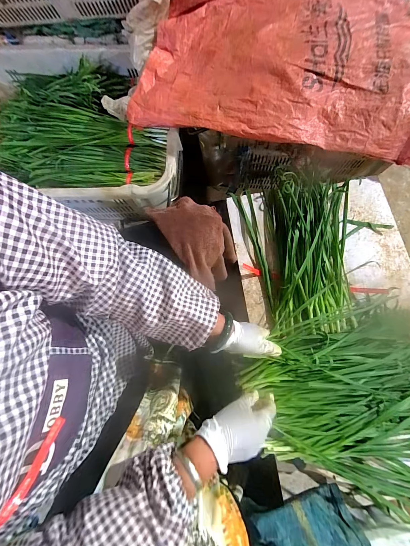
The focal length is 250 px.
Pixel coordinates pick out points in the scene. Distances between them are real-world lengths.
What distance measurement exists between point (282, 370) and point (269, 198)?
0.406 meters

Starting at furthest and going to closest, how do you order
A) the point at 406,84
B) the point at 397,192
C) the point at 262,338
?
the point at 397,192, the point at 406,84, the point at 262,338

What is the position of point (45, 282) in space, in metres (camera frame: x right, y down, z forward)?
(-0.170, 0.006, 0.288)

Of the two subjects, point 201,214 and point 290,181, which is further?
point 290,181

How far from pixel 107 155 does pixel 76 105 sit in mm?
194

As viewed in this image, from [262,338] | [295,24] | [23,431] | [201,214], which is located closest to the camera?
[23,431]

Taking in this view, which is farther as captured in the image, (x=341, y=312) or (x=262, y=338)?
(x=341, y=312)

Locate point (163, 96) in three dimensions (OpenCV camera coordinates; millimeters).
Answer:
(-99, -440, 576)

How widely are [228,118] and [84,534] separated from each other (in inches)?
27.95

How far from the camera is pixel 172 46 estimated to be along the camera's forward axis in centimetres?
62.0

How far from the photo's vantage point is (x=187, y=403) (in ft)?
2.027

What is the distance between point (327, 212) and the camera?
575mm

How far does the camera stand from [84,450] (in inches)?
17.35

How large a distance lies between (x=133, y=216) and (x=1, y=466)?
622 mm

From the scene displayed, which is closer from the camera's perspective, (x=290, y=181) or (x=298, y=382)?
(x=298, y=382)

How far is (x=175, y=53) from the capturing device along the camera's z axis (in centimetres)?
62.6

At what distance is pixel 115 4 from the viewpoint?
2.017 feet

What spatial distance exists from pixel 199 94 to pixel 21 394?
2.155ft

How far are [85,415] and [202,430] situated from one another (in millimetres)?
169

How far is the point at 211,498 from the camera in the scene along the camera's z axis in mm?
448

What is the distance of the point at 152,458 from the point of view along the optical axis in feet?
1.196

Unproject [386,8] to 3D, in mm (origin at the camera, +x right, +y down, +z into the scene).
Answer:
(516, -753, 581)

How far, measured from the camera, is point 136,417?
0.528 meters
